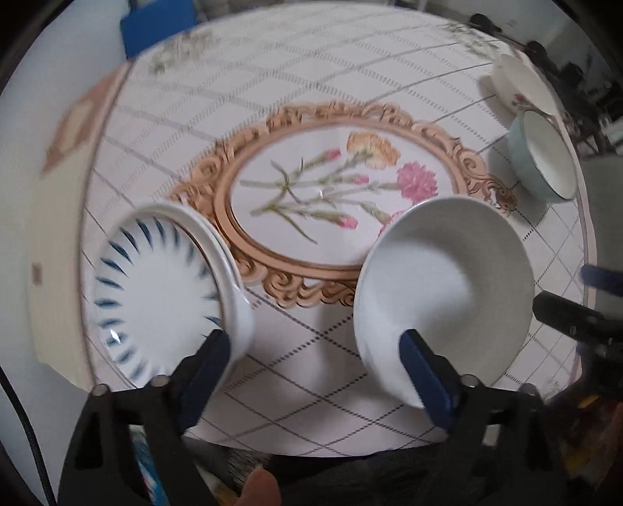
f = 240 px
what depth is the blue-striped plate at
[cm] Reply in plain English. 19.8 centimeters, roughly.
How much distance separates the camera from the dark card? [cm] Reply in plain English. I can't tell, because I don't see any dark card.
